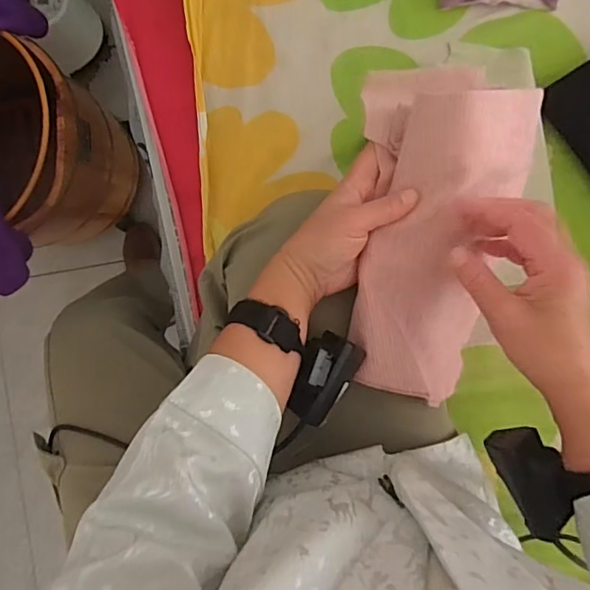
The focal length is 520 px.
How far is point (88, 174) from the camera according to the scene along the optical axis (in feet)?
2.45

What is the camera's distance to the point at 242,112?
0.58 meters

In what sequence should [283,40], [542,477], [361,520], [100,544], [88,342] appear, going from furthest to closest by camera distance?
[88,342] → [283,40] → [542,477] → [361,520] → [100,544]

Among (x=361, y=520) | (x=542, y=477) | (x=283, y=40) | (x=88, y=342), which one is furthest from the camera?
(x=88, y=342)

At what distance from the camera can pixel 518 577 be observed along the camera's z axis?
28.1 centimetres

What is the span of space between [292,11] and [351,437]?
45.2 cm

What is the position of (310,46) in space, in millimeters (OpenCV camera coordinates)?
(14, -280, 570)

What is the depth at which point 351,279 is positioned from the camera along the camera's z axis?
421 mm

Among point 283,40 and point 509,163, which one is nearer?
point 509,163

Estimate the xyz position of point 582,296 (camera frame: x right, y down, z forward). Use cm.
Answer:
(17.1, -0.1, 34.9)

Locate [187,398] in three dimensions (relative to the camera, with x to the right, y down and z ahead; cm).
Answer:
(-7.3, 6.6, 34.0)

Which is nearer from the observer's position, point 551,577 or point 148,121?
point 551,577

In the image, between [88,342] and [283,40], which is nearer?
[283,40]

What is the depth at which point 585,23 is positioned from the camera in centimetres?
56.3

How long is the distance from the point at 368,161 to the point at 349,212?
0.160ft

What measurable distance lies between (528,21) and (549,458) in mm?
439

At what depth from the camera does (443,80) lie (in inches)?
16.22

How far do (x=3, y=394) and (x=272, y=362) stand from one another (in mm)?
991

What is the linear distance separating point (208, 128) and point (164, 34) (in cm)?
12.3

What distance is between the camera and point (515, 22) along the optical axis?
563 mm

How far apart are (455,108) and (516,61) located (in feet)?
0.86

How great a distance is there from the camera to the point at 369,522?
321 millimetres

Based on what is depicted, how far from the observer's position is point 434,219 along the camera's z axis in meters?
0.40
